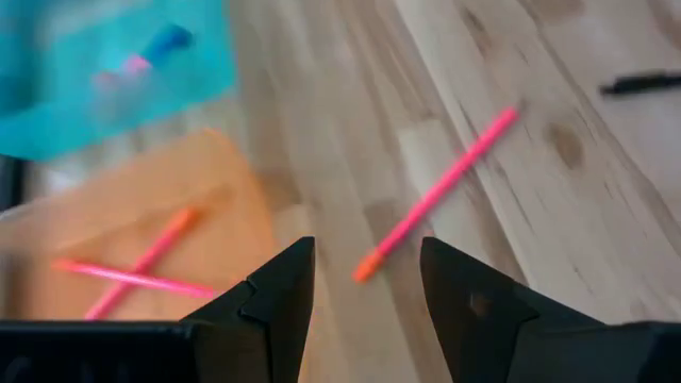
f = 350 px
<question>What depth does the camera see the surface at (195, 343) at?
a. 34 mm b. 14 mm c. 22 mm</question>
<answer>a.</answer>
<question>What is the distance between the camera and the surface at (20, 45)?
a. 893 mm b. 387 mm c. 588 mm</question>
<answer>b.</answer>
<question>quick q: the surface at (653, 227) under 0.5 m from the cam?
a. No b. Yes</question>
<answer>b.</answer>
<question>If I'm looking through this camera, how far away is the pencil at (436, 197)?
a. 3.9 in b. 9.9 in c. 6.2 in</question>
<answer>b.</answer>
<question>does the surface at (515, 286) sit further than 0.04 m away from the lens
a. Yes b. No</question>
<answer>a.</answer>
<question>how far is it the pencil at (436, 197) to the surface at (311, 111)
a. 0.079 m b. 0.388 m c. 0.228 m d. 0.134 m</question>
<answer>d.</answer>
